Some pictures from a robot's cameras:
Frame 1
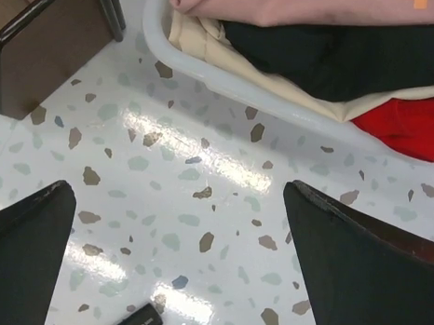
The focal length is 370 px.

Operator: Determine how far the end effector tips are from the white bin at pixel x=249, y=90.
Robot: The white bin at pixel x=249, y=90 is located 13.3 centimeters from the end effector's fingertips.
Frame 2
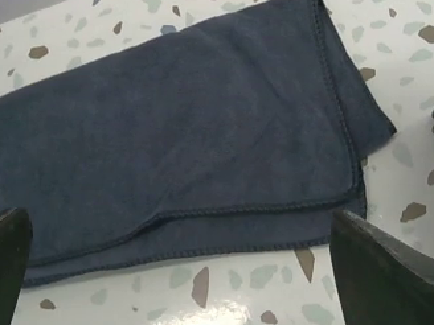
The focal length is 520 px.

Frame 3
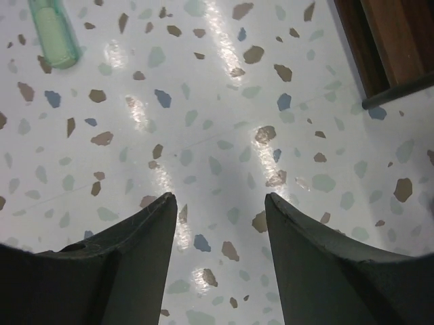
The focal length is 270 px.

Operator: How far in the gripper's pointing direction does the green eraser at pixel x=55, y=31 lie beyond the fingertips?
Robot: The approach-axis offset between the TCP and the green eraser at pixel x=55, y=31 is 15.7 centimeters.
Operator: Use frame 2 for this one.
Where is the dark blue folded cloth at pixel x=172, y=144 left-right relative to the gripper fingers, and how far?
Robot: With respect to the gripper tips, the lateral displacement of the dark blue folded cloth at pixel x=172, y=144 is 1.6 centimeters left.
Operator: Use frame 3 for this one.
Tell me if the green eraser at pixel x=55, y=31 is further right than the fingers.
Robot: no
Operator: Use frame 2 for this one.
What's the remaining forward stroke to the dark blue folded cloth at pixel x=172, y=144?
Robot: Measured along the approach axis, the fingertips are short of the dark blue folded cloth at pixel x=172, y=144 by 17.3 centimeters.
